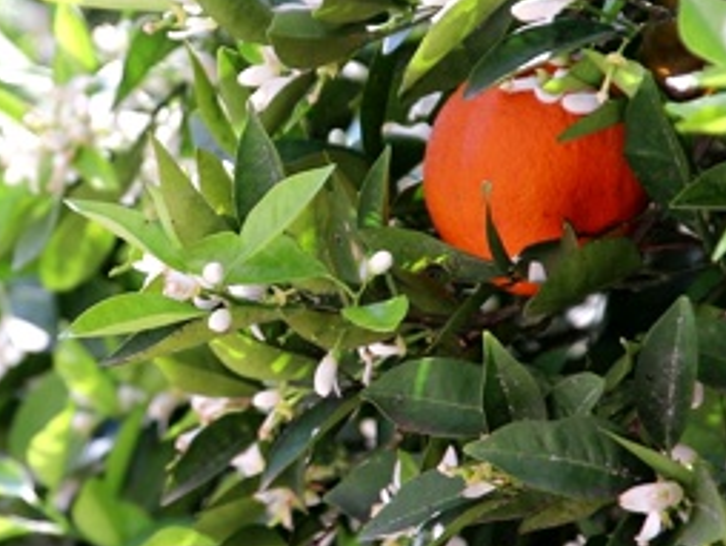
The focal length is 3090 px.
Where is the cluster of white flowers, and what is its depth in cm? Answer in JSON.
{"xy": [55, 118], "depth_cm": 113.4}
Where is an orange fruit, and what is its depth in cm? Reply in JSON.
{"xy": [524, 172], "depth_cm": 97.9}
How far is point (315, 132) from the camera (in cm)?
106.0
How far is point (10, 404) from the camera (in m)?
1.303
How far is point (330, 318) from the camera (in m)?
0.977
